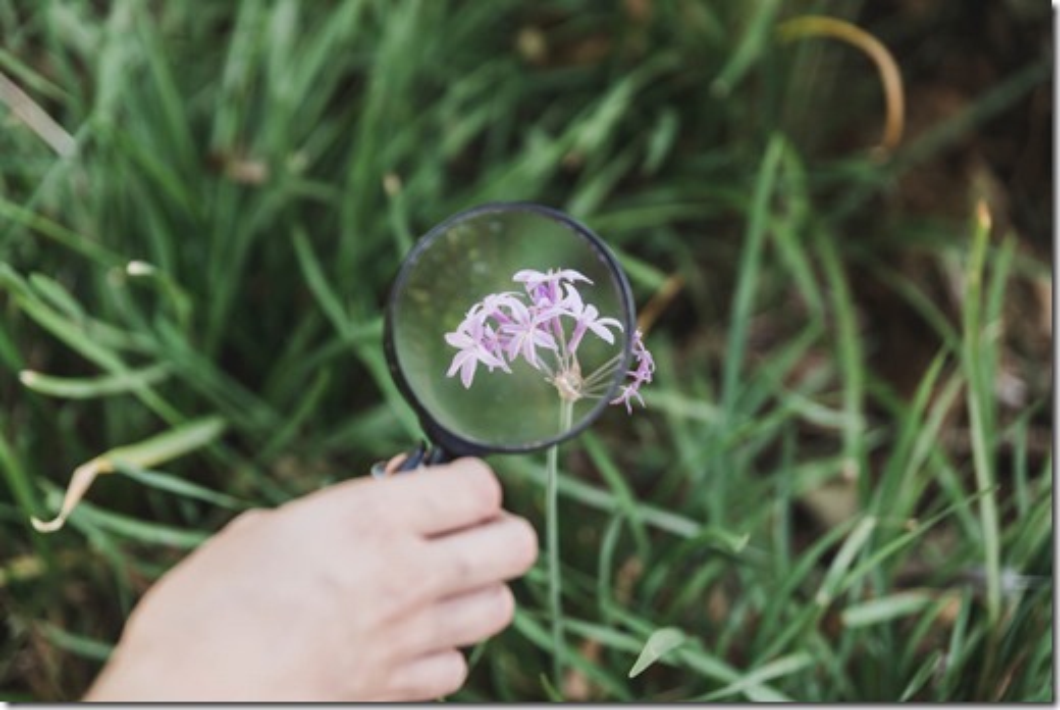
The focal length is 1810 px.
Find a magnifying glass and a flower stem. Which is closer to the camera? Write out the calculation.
Magnifying glass: pixel (506, 331), depth ≈ 59.4 cm
Flower stem: pixel (555, 545), depth ≈ 67.3 cm
Compare the depths: 59.4 < 67.3
Closer to the camera: magnifying glass
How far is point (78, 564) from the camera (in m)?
0.812
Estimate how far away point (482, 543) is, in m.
0.570
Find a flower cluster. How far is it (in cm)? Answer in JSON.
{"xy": [543, 337], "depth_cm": 59.0}
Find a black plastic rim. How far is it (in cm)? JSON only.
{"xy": [392, 351], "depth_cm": 61.2}
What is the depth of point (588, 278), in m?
0.611
